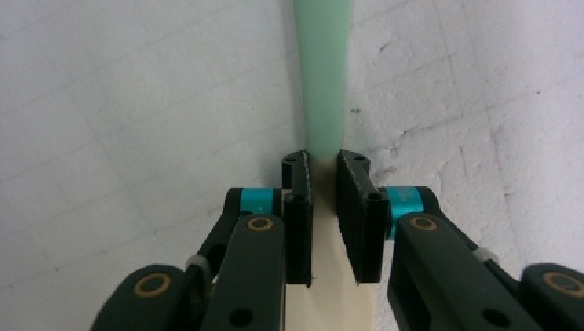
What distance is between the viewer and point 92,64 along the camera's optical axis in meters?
0.098

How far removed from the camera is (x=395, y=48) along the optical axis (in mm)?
93

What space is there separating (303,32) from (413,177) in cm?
6.2

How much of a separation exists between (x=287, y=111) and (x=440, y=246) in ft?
0.203

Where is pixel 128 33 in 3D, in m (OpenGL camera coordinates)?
(-0.052, 0.042, -0.094)

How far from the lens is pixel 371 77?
9.6 cm

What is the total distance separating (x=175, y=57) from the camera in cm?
9.6

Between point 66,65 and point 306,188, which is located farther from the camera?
point 66,65

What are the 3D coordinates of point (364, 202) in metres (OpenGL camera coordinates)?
(0.017, -0.008, -0.068)

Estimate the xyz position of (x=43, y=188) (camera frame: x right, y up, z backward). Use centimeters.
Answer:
(-9.4, -0.9, -11.2)

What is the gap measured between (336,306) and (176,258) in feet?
0.214

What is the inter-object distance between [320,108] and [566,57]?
0.254ft

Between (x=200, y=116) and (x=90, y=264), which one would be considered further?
(x=90, y=264)

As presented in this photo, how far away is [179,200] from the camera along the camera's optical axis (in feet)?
0.369

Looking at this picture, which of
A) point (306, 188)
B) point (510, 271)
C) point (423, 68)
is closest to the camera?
point (306, 188)

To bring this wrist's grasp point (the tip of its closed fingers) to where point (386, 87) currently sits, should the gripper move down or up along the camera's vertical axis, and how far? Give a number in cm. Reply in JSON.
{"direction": "up", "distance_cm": 3.2}

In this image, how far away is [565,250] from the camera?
0.372ft

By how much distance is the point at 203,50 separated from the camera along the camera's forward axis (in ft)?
0.313

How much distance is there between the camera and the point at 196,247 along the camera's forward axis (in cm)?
11.9

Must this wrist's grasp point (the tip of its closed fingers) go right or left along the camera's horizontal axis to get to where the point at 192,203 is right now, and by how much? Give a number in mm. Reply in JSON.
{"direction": "left", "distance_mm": 46}

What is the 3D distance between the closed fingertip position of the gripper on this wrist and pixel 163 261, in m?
0.070

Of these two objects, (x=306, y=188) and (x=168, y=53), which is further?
(x=168, y=53)

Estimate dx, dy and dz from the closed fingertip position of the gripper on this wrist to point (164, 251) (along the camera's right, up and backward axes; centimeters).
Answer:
(-6.0, -2.8, -0.7)

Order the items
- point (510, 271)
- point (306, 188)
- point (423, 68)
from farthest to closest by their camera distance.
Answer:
point (510, 271) > point (423, 68) > point (306, 188)

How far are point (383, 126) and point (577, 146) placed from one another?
0.217 feet

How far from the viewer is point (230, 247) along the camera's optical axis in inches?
2.33

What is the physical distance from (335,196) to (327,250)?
0.019 meters
